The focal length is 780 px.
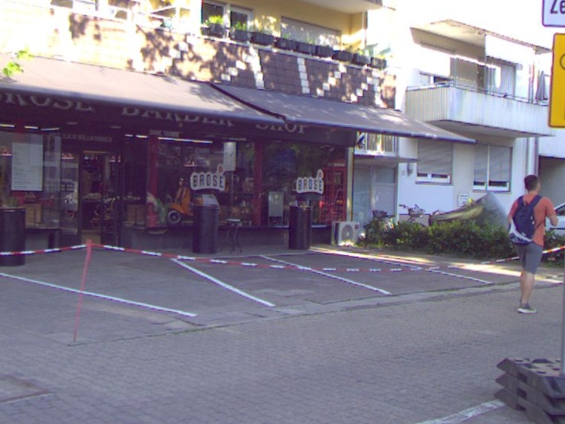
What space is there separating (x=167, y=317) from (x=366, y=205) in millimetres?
14031

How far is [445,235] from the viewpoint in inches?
741

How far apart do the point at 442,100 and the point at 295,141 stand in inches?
167

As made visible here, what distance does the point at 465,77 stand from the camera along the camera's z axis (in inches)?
1005

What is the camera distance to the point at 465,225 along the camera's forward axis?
61.5 feet

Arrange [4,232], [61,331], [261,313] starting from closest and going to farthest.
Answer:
[61,331] → [261,313] → [4,232]

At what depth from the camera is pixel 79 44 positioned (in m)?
13.6

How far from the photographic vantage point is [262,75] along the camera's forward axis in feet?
55.4

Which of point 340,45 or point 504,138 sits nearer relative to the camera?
point 340,45

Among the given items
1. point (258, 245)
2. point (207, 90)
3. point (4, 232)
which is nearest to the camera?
point (4, 232)

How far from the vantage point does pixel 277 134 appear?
61.2 feet

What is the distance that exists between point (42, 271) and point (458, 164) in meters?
16.3

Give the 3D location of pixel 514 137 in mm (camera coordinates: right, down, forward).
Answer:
(7847, -2436, 27840)

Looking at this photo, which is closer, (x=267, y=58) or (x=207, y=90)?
(x=207, y=90)

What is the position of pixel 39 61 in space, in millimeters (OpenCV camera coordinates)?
(-3935, -2366, 12382)

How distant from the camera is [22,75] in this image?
35.8 ft

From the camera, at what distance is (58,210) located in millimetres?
18025

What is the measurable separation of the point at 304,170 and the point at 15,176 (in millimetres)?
9766

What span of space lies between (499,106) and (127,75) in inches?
556

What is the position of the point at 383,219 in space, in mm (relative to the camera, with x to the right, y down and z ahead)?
(2555, 195, 20471)

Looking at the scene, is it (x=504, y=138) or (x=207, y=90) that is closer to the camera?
(x=207, y=90)

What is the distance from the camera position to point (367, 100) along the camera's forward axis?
19231 mm

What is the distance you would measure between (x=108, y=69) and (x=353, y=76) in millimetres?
7478
